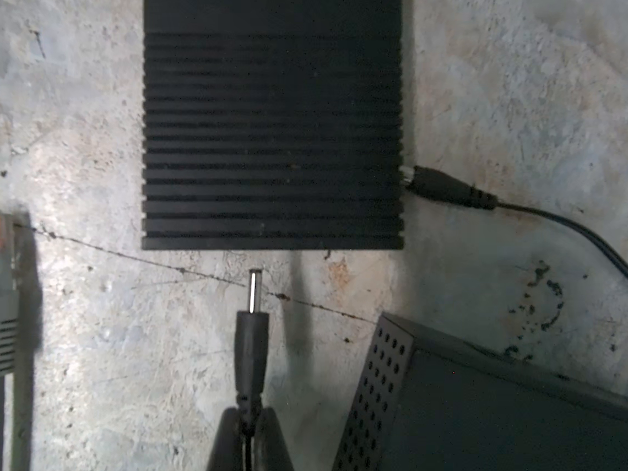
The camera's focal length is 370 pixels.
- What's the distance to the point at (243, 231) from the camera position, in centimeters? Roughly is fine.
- 9 centimeters
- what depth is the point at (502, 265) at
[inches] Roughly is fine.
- 5 inches
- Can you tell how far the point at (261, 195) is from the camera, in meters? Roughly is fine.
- 0.09 meters
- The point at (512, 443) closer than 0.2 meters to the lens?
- yes
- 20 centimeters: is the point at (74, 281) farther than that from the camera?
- no
